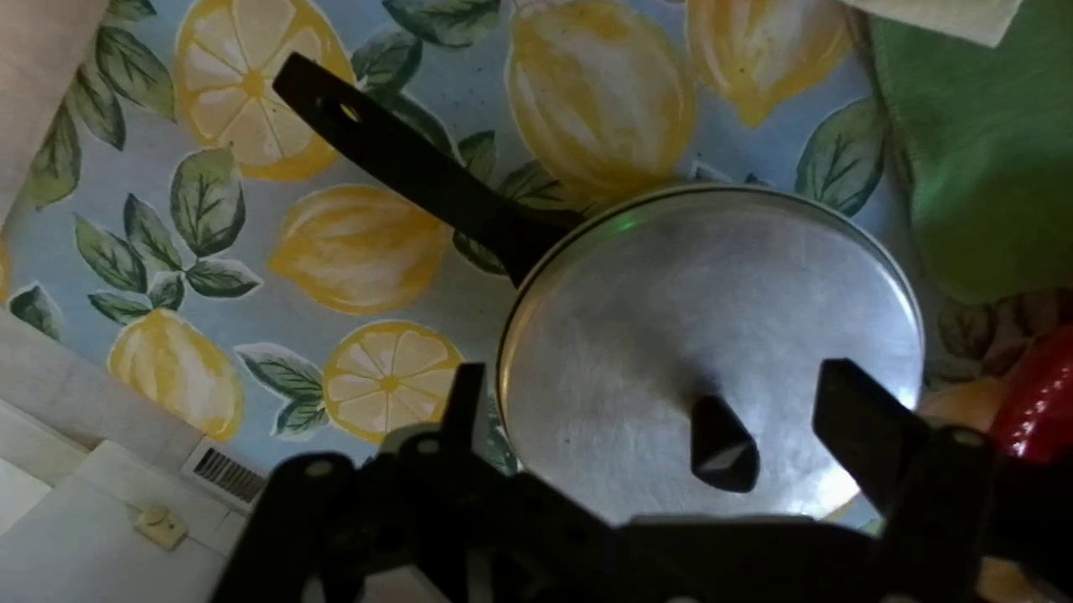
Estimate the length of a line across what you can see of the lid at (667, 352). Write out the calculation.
Actual span ≈ 14.9 cm
Endpoints: (500, 356), (922, 347)
Apparent span = √((922 − 500)² + (356 − 347)²) = 422 px
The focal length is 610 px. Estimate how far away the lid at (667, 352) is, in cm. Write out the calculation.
Distance from the camera = focal length × actual span ÷ apparent span = 610 × 14.9 ÷ 422 = 21.5 cm
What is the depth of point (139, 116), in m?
0.264
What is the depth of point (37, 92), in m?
0.264
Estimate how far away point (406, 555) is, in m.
0.114
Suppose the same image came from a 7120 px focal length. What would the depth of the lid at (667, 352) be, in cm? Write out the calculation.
Distance from the camera = focal length × actual span ÷ apparent span = 7120 × 14.9 ÷ 422 = 251.4 cm
